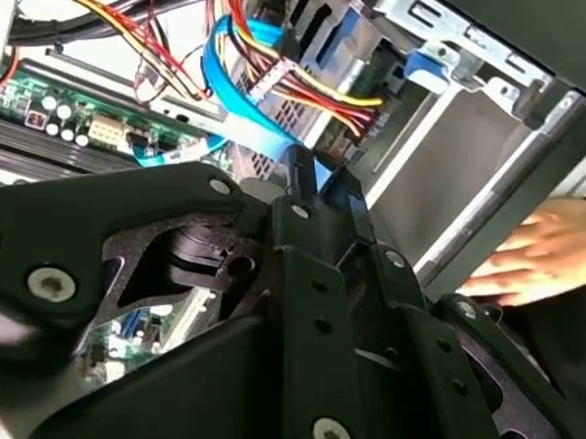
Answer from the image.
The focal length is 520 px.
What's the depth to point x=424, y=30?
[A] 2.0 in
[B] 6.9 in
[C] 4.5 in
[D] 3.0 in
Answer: [B] 6.9 in
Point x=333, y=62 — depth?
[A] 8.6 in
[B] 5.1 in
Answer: [A] 8.6 in
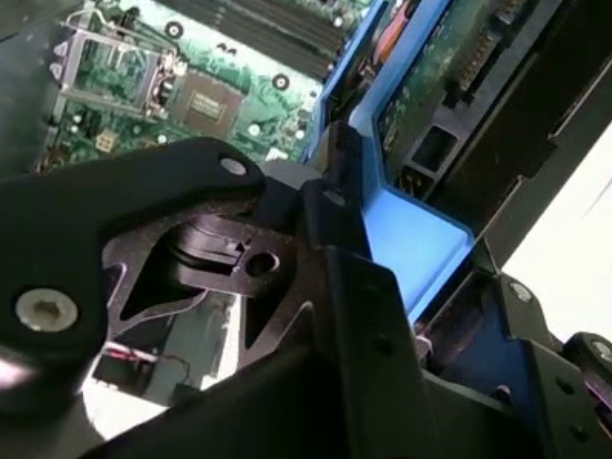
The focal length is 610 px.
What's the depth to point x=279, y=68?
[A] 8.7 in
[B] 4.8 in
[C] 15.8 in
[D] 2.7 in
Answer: [C] 15.8 in
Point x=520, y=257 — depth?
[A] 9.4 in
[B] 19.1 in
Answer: [B] 19.1 in
